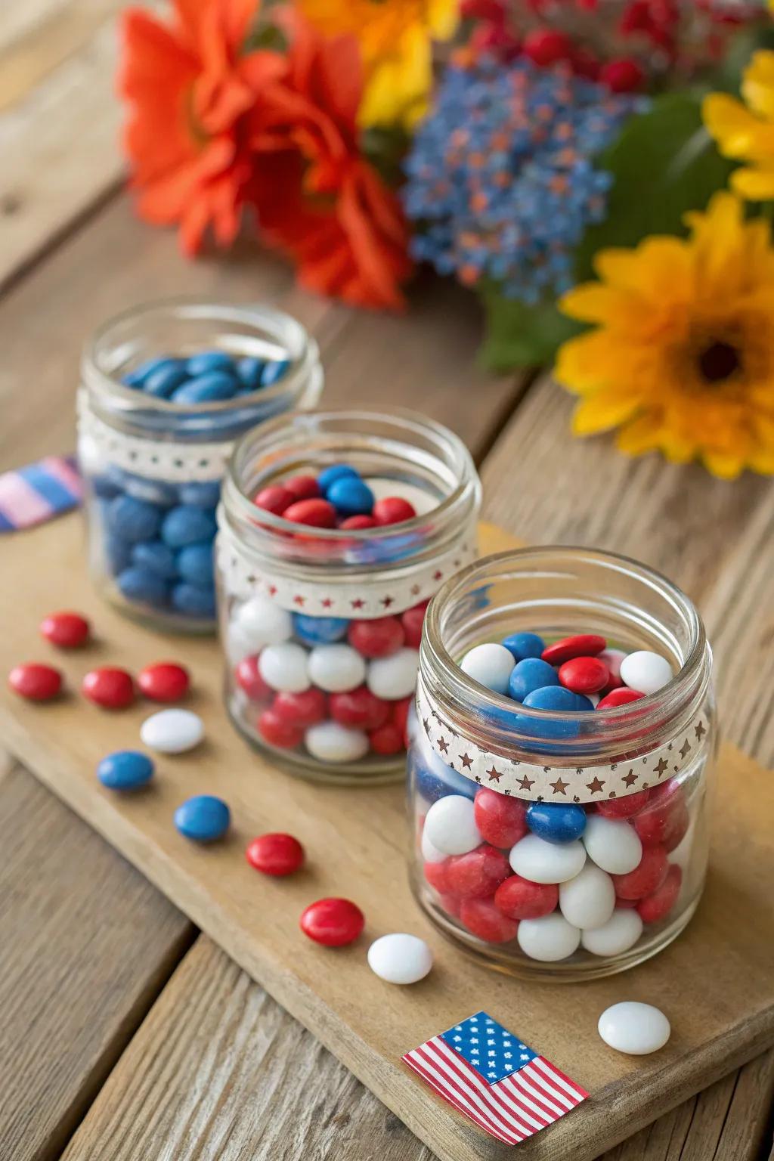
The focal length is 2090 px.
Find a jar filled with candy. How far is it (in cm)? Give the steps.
Position in the image: (561, 760)
Endpoints: (558, 976), (565, 548)
Span in pixels = √((565 - 558)² + (976 - 548)²) = 428 px
Actual span ≈ 9.0 cm
Distance from the camera = focal length · actual span / span in pixels = 2090 · 9.0 / 428 = 43.9 cm
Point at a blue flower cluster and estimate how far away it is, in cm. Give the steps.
Position in the image: (512, 173)
Endpoints: (468, 285), (552, 69)
Span in pixels = √((552 - 468)² + (285 - 69)²) = 232 px
Actual span ≈ 7.0 cm
Distance from the camera = focal length · actual span / span in pixels = 2090 · 7.0 / 232 = 63.1 cm
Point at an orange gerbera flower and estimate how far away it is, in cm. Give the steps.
Position in the image: (325, 175)
Endpoints: (288, 20), (357, 303)
Span in pixels = √((357 - 288)² + (303 - 20)²) = 291 px
Actual span ≈ 9.3 cm
Distance from the camera = focal length · actual span / span in pixels = 2090 · 9.3 / 291 = 66.8 cm
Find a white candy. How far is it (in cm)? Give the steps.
Position in the image: (634, 1028)
Endpoints: (599, 1023), (670, 1032)
Span in pixels = √((670 - 599)² + (1032 - 1023)²) = 72 px
Actual span ≈ 1.5 cm
Distance from the camera = focal length · actual span / span in pixels = 2090 · 1.5 / 72 = 43.5 cm
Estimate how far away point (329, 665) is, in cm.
48.3
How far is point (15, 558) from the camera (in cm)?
57.7
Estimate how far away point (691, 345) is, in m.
0.595
